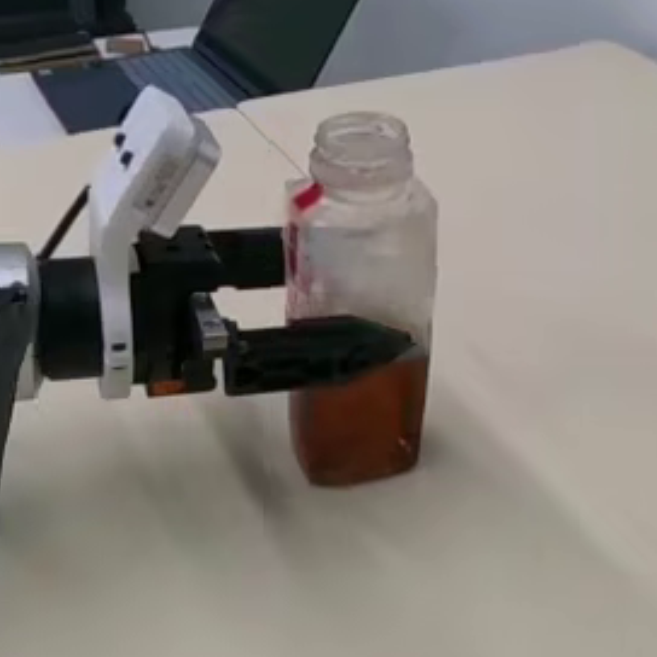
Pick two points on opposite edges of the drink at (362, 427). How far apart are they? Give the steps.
True size ≈ 5.6 cm
Edges: (294, 449), (423, 409)
Size in the image = √((423 - 294)² + (449 - 409)²) = 135 px
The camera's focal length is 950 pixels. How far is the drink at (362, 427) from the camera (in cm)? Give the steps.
Distance from the camera = focal length × true size / size in the image = 950 × 5.6 / 135 = 39.4 cm
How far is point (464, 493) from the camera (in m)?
0.40
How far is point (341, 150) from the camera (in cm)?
33.7
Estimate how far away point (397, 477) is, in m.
0.40
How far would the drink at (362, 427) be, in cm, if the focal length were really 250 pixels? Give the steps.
Distance from the camera = focal length × true size / size in the image = 250 × 5.6 / 135 = 10.4 cm
